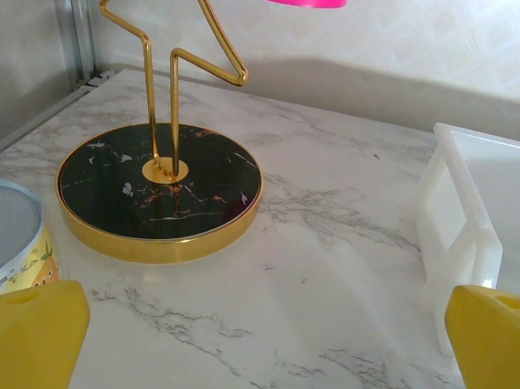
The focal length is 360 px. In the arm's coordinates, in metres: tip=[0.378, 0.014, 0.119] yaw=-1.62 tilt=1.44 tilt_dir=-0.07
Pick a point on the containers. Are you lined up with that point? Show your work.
Containers: pixel (470, 219)
Going straight down, the gripper lands: below the image
Error right in the image: about 0.119 m
Error up in the image: about 0.092 m
Image right, in the arm's axes = (cos(yaw), sin(yaw)) = (cos(-1.62), sin(-1.62)) = (-0.049, -0.999)
Image up, in the arm's axes = (-sin(yaw), cos(yaw)) = (0.999, -0.049)
Move = error right * image right + error up * image up = 0.119 * (-0.049, -0.999) + 0.092 * (0.999, -0.049) = (0.086, -0.123) m
Goal = tip + move = (0.378, 0.014) + (0.086, -0.123) = (0.464, -0.109) m
Distance to move = sqrt(0.086^2 + (-0.123)^2) = 0.150 m
Lined up (within 0.02 m)? 0.150 >= 0.02, so no
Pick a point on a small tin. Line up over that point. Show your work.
Small tin: pixel (4, 237)
Going straight down, the gripper lands: below the image
Error right in the image: about -0.112 m
Error up in the image: about 0.053 m
Image right, in the arm's axes = (cos(yaw), sin(yaw)) = (cos(-1.62), sin(-1.62)) = (-0.049, -0.999)
Image up, in the arm's axes = (-sin(yaw), cos(yaw)) = (0.999, -0.049)
Move = error right * image right + error up * image up = -0.112 * (-0.049, -0.999) + 0.053 * (0.999, -0.049) = (0.058, 0.109) m
Goal = tip + move = (0.378, 0.014) + (0.058, 0.109) = (0.436, 0.123) m
Distance to move = sqrt(0.058^2 + 0.109^2) = 0.123 m
Lined up to begin with (within 0.02 m)? 0.123 >= 0.02, so no
